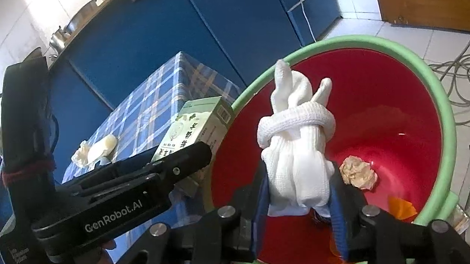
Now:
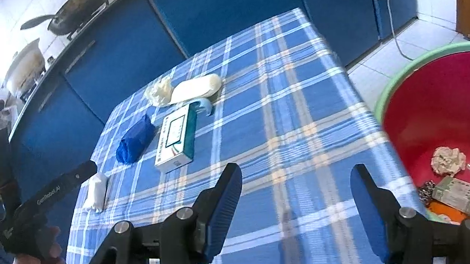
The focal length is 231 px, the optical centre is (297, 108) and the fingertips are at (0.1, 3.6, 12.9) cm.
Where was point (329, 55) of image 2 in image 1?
[178, 101]
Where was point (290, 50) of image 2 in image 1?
[158, 100]
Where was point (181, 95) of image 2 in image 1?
[91, 156]
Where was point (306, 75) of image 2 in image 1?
[159, 125]
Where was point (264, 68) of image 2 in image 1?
[139, 123]
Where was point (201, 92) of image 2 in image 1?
[100, 153]
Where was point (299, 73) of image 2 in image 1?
[156, 124]
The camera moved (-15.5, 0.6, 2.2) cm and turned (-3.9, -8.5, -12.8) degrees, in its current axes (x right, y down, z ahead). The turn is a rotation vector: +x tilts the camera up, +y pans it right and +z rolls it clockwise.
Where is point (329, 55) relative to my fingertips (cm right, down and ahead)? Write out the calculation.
In image 1: (178, 101)
Lens distortion: too large to triangulate
Depth by eye: about 28.6 cm
Right of the camera: about 4.1 cm
Down from the camera: about -6.8 cm
From the fingertips = (right, down, depth) - fingertips = (4.1, -6.8, 28.6) - (0.1, 3.6, 12.9) = (4.0, -10.4, 15.7) cm
Between the fingers? no
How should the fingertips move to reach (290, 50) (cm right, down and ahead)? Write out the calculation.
In image 1: (158, 100)
Lens distortion: too large to triangulate
Depth by eye: about 33.1 cm
Right of the camera: about -1.0 cm
Down from the camera: about -8.6 cm
From the fingertips = (right, down, depth) - fingertips = (-1.0, -8.6, 33.1) - (0.1, 3.6, 12.9) = (-1.1, -12.2, 20.2) cm
Between the fingers? no
